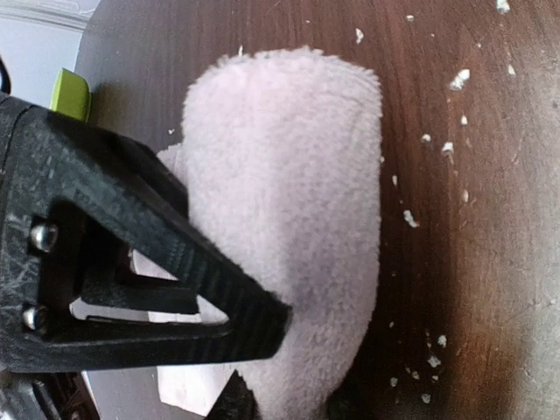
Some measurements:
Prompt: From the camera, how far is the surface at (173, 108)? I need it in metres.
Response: Roughly 0.167 metres from the viewpoint.

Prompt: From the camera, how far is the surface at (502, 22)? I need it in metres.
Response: Roughly 0.061 metres from the viewpoint.

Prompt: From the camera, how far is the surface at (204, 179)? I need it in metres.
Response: Roughly 0.070 metres from the viewpoint.

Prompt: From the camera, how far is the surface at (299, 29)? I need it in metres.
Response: Roughly 0.108 metres from the viewpoint.

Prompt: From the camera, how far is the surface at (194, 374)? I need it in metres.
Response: Roughly 0.147 metres from the viewpoint.

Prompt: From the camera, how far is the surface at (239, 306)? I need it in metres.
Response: Roughly 0.066 metres from the viewpoint.

